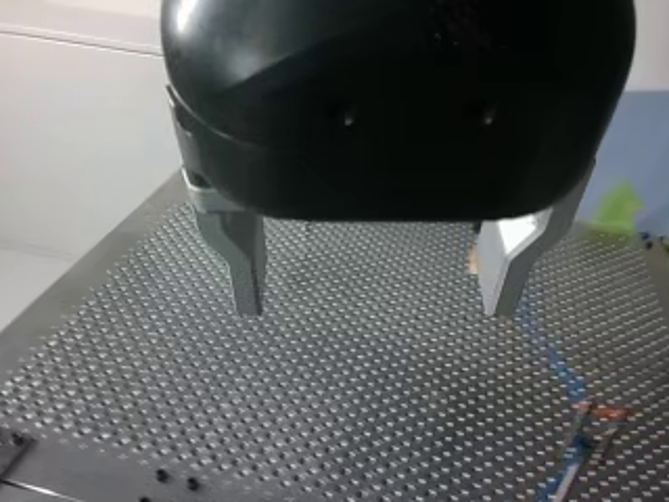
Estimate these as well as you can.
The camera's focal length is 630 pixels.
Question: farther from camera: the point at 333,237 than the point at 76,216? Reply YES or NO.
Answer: NO

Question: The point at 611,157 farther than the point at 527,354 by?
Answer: Depth difference is 28.8 centimeters.

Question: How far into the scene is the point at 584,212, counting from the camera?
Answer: About 109.3 centimeters.

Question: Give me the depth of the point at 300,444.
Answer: Somewhere near 61.1 centimeters.

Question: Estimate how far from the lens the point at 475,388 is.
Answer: Estimated at 70.2 centimeters.

